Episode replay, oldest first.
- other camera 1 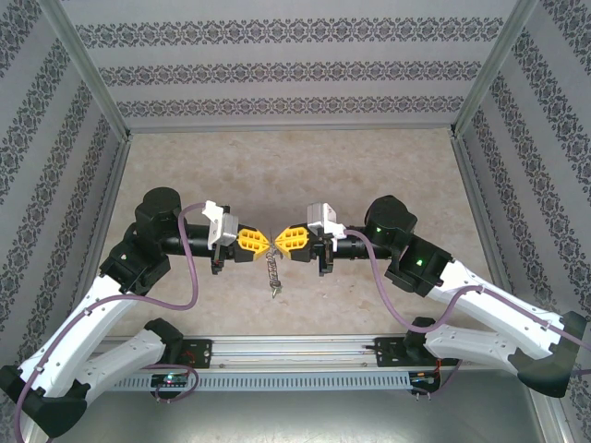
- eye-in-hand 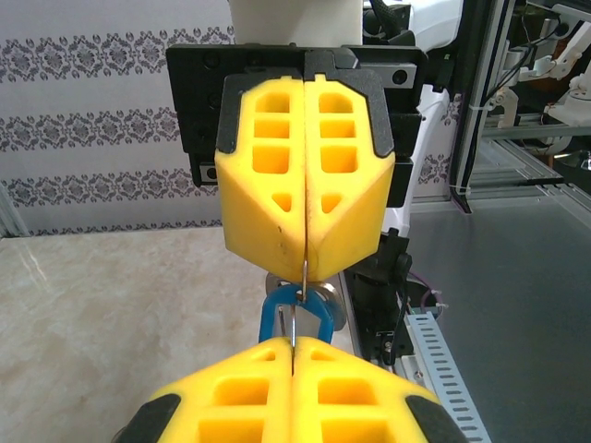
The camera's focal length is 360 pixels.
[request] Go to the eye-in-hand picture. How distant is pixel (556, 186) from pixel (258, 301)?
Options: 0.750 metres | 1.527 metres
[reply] 0.750 metres
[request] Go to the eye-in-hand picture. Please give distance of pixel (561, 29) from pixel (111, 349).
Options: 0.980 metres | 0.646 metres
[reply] 0.980 metres
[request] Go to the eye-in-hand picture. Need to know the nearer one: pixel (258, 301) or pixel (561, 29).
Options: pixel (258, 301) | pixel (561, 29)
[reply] pixel (258, 301)
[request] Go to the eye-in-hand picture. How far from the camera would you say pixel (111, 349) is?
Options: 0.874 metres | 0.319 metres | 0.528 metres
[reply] 0.528 metres
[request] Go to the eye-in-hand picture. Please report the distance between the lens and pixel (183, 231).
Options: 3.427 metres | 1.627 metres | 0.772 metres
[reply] 0.772 metres
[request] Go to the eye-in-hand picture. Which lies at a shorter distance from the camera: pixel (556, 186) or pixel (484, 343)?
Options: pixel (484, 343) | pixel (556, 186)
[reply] pixel (484, 343)
